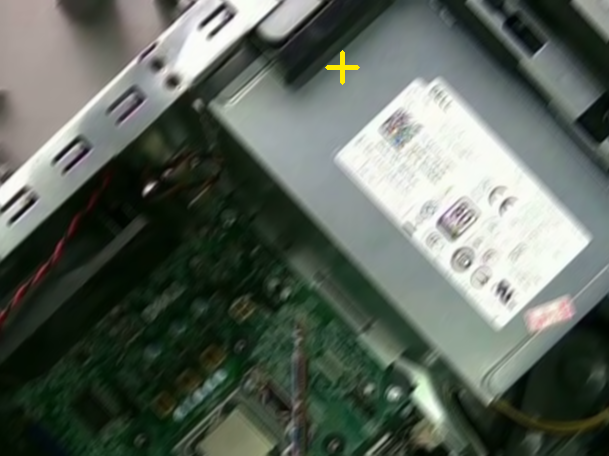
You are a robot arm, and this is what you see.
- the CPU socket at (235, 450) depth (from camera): 324 mm
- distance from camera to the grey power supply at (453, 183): 206 mm
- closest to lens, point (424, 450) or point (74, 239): point (74, 239)
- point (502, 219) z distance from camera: 206 mm
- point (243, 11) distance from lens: 193 mm
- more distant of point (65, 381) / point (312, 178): point (65, 381)
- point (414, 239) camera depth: 204 mm
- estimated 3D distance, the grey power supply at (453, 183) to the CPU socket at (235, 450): 198 mm
